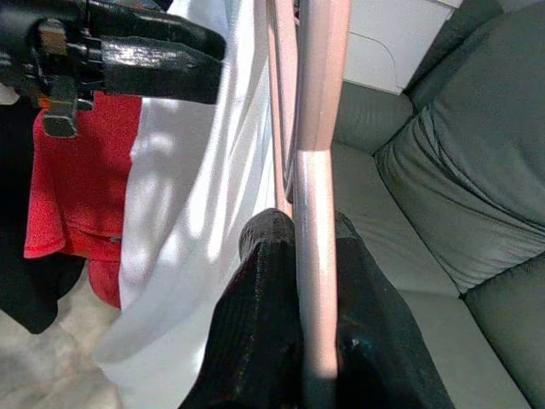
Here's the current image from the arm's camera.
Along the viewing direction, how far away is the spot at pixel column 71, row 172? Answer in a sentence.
The camera is 44.7 cm from the spot at pixel column 71, row 172.
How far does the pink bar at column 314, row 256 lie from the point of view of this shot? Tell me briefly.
Depth: 5.8 cm.
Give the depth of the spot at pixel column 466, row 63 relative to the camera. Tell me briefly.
About 86.1 cm from the camera.
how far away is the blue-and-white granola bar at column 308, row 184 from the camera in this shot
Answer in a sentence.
I don't see the blue-and-white granola bar anywhere in the frame.
